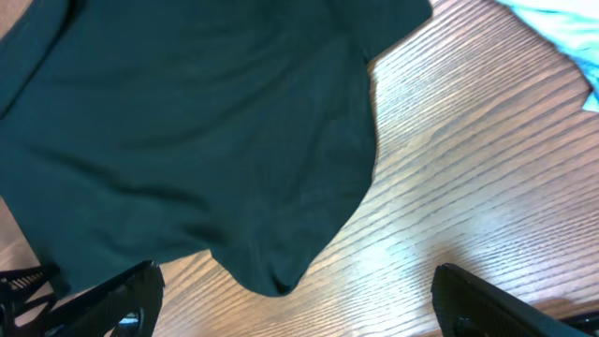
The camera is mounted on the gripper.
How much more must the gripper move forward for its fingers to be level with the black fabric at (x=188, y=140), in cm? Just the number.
25.6
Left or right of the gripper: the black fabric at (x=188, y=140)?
left
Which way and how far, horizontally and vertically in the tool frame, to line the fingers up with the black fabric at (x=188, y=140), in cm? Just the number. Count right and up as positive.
(-12.6, -4.6)
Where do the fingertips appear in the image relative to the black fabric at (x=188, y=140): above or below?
below
